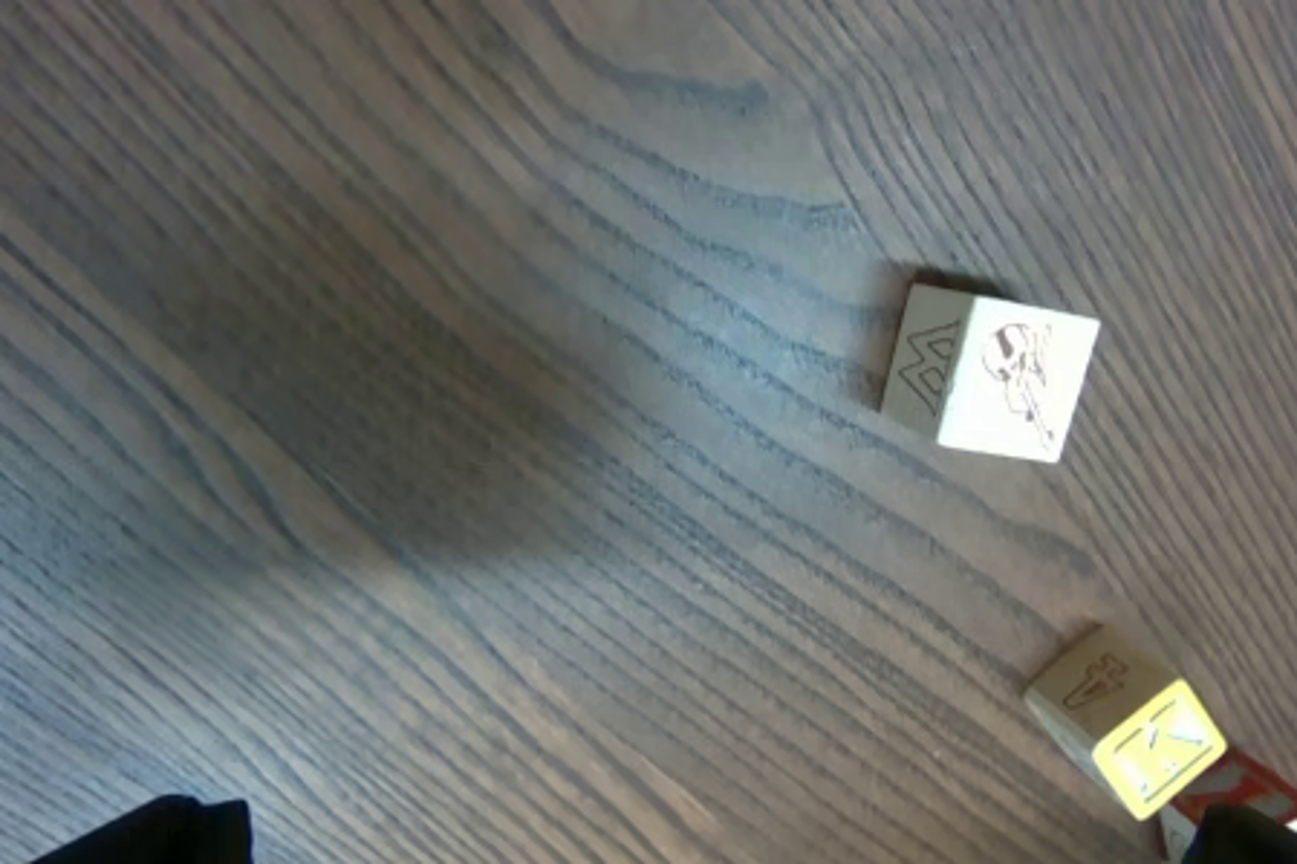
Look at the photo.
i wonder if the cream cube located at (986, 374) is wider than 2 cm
Yep
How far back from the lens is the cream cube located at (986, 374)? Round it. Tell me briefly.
The camera is separated from the cream cube located at (986, 374) by 19 cm.
